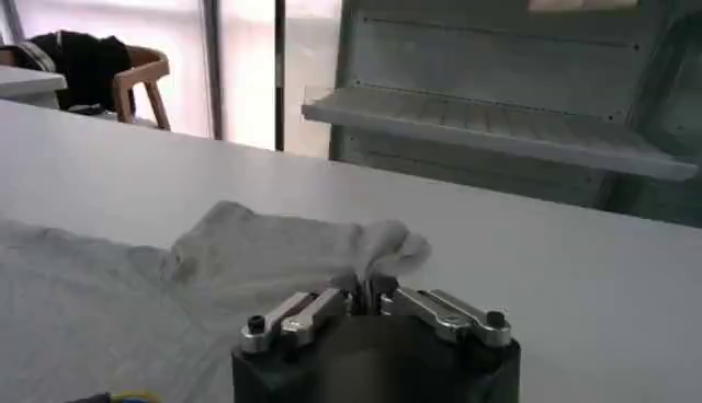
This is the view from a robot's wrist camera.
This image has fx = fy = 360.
3D distance between pixel column 223, row 91 and pixel column 524, row 81	131.3 cm
3D distance between pixel column 226, row 50 and pixel column 470, row 55	107.5 cm
3D distance between pixel column 572, row 89 and pixel column 423, row 56	44.8 cm
pixel column 482, row 80 distance from viewpoint	111.7 cm
distance from camera to pixel column 470, row 55	113.5 cm
